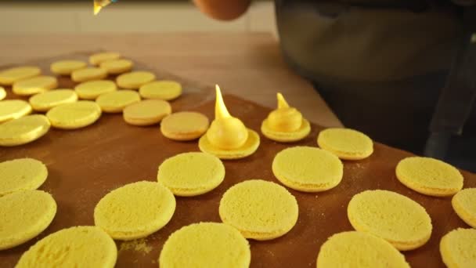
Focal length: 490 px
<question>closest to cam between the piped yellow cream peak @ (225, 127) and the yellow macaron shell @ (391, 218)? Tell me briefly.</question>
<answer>It's the yellow macaron shell.</answer>
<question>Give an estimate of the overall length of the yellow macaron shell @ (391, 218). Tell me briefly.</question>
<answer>I'd guess 2 in.</answer>
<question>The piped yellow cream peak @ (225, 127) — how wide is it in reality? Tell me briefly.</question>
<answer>1 in</answer>
